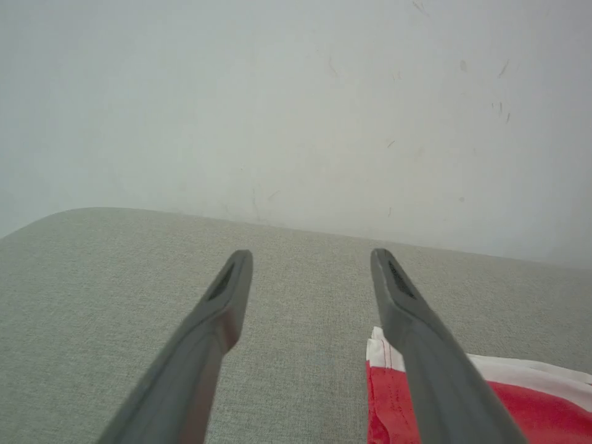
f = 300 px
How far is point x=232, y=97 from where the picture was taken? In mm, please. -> 514 mm.
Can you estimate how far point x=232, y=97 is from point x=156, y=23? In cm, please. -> 15 cm.
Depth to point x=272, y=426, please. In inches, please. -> 8 in.
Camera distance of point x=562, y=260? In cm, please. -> 57 cm.
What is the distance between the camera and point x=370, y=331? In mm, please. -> 271 mm.
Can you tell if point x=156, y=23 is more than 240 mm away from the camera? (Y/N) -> Y.
